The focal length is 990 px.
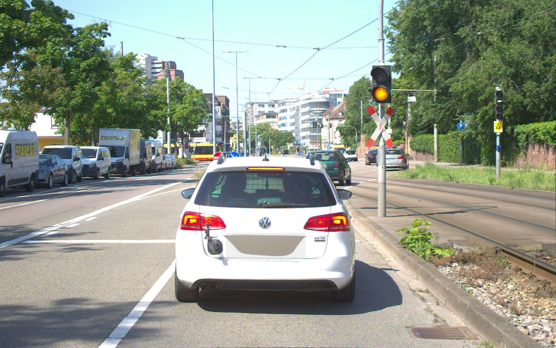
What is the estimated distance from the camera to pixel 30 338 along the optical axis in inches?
317

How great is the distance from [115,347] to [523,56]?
51981 millimetres

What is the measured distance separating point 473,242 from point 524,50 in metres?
45.1

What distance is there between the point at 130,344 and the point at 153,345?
18 cm

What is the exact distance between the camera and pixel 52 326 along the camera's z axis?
8.68m

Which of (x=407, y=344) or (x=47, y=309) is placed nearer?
(x=407, y=344)

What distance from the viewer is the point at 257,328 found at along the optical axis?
8541mm

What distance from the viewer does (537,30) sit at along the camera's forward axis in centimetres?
5542

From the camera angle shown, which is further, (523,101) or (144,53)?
(144,53)

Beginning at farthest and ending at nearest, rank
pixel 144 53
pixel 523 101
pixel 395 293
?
pixel 144 53 → pixel 523 101 → pixel 395 293

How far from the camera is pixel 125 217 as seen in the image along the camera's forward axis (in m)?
22.5

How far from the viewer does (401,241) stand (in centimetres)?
1513

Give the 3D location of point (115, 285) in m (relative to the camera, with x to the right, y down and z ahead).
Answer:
(-1.80, 1.29, 11.18)

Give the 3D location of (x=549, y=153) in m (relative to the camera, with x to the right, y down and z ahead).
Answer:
(14.84, -0.93, 53.84)

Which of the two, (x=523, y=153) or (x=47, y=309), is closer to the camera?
(x=47, y=309)

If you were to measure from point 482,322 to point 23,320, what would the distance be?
4.07m

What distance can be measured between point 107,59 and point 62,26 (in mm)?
22661

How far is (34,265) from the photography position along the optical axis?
1309cm

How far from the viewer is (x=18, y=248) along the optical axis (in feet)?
50.5

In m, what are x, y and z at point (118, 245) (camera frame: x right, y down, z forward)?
(-2.53, 1.19, 15.89)

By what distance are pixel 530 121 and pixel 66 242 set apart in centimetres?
4695

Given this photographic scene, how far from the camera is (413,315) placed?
9393 mm

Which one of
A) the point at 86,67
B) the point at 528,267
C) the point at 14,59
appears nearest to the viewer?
the point at 528,267
